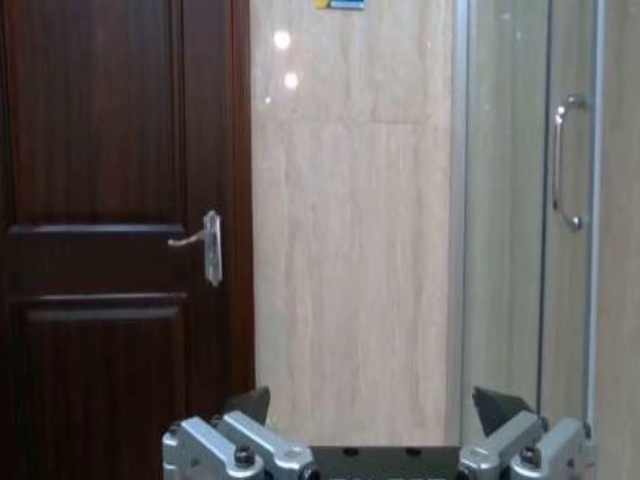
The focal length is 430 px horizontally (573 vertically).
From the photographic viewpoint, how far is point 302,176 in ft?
3.586

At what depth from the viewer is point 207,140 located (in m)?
1.170

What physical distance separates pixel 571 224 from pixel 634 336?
745 mm

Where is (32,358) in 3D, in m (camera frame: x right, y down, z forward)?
(-0.754, 0.235, 1.155)

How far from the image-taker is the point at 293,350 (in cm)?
109.8

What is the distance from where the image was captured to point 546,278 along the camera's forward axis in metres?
0.718

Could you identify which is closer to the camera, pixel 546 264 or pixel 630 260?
pixel 546 264

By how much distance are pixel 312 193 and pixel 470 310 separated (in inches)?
18.64

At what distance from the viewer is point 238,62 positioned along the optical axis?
41.76 inches

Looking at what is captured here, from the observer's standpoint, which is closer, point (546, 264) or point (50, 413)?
point (546, 264)

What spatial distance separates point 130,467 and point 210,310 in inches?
15.36

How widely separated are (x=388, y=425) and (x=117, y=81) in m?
0.990

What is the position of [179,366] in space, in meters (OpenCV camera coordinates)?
(-0.383, 0.261, 1.179)

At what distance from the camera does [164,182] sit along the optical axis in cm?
116.7

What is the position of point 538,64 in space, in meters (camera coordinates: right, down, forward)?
(0.400, -0.240, 0.750)

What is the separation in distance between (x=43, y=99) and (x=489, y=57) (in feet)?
3.758

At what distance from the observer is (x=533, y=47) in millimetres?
771

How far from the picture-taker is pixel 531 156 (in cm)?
76.8

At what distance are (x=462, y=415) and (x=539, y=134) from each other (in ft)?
1.990

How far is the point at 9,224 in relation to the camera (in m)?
1.148

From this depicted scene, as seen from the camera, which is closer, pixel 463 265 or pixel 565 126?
pixel 565 126
